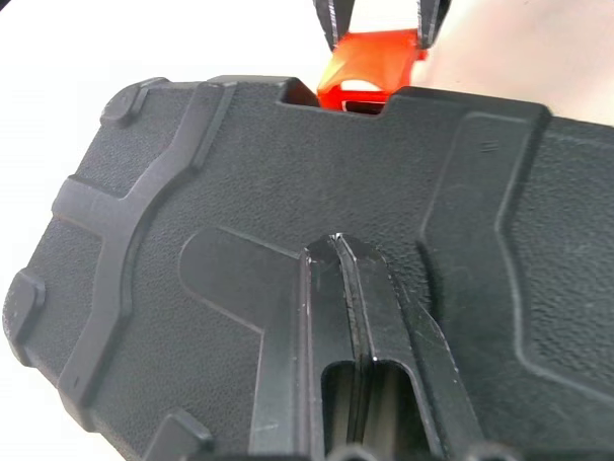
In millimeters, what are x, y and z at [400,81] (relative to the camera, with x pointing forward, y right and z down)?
(133, 31, -49)

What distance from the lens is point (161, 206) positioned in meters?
0.170

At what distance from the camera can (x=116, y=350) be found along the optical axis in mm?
156

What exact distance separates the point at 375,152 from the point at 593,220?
6.1cm

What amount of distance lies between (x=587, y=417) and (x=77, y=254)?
0.199m

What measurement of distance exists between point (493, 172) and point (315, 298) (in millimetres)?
72

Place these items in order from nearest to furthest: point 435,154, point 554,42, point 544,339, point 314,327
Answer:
point 314,327 < point 544,339 < point 435,154 < point 554,42

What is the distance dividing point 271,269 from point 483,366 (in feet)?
0.219

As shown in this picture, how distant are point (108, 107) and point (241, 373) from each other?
15.8 centimetres

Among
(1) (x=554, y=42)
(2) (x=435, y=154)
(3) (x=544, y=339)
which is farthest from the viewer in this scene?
(1) (x=554, y=42)

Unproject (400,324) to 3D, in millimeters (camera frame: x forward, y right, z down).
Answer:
(66, 15, 15)

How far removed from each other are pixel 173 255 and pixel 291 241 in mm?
54

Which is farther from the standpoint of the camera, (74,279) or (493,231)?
(74,279)

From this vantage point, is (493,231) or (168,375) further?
(168,375)

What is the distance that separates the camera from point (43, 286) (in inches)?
7.51

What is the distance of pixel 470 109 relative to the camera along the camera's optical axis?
12.1 cm

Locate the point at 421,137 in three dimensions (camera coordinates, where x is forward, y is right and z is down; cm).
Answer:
(12.4, 3.5, -2.9)

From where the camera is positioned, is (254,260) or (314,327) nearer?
(314,327)

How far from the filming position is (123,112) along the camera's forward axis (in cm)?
20.0

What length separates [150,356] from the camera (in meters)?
0.146

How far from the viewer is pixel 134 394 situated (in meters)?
0.145

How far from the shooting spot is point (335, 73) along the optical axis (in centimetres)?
13.7

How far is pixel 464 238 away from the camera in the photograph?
4.28 inches
